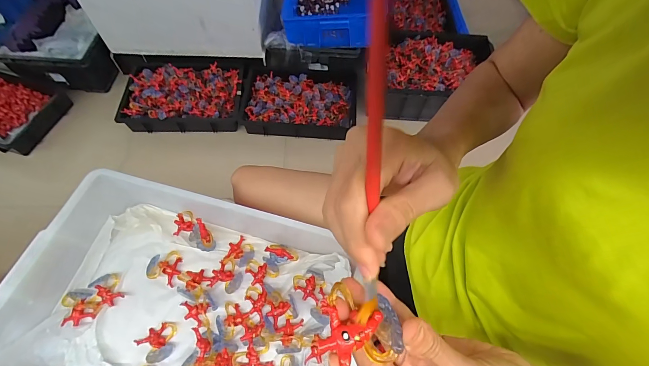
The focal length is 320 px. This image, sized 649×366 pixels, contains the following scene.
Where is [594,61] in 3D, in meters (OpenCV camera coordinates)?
(0.164, -0.074, 0.195)

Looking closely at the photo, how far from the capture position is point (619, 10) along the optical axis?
18.4 cm

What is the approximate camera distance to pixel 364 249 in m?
0.168

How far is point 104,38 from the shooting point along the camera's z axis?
4.640 ft

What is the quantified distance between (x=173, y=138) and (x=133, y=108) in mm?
196

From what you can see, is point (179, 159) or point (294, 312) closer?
point (294, 312)

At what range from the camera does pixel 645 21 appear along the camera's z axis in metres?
0.171

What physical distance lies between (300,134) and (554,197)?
114.0cm

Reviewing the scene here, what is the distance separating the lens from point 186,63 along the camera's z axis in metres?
1.453

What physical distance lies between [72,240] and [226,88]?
3.155 feet

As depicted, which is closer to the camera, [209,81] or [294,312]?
[294,312]

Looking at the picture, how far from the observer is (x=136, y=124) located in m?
1.309

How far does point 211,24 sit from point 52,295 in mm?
1169

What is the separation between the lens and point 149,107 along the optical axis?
4.306 feet

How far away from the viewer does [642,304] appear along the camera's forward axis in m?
0.186

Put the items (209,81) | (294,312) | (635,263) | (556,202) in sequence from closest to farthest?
(635,263)
(556,202)
(294,312)
(209,81)

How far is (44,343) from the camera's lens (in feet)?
1.675

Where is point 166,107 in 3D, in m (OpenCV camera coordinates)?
(-0.641, -0.307, 1.308)

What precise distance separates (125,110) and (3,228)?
1.976 feet

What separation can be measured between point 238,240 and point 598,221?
52.7 centimetres

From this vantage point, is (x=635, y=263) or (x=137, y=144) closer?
(x=635, y=263)

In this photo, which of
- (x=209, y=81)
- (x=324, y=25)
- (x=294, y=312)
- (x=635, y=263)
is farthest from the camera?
(x=209, y=81)

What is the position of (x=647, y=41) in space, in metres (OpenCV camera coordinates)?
(0.169, -0.074, 0.168)
